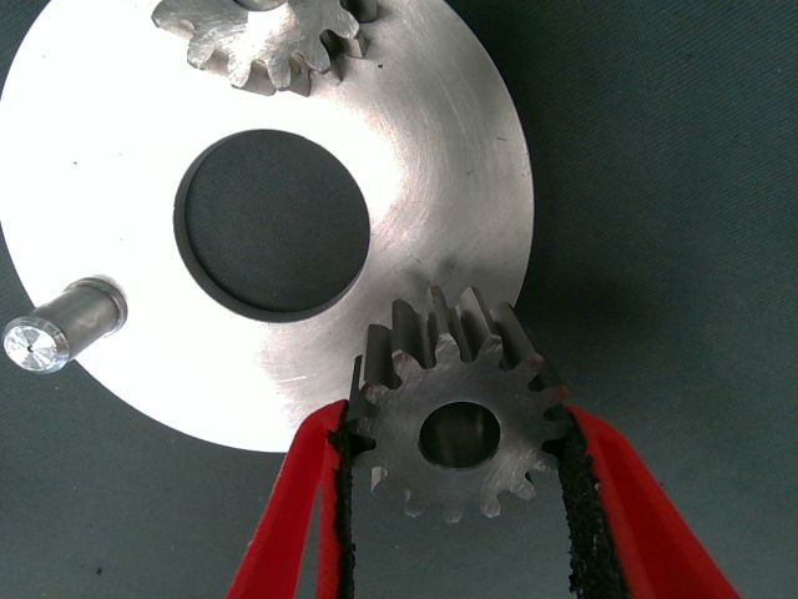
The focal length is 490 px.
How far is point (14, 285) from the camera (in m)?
0.129
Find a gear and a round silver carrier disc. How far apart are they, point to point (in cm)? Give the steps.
Gear: at (458, 392), depth ≈ 8.6 cm
Round silver carrier disc: at (109, 117), depth ≈ 11.1 cm
Difference across the image ≈ 9.8 cm
Depth difference = 11.1 − 8.6 = 2.5 cm
Total distance = √(difference across the image² + depth difference²) = √(9.8² + 2.5²) = 10.1 cm
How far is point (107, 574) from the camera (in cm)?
16.5
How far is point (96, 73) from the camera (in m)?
0.108
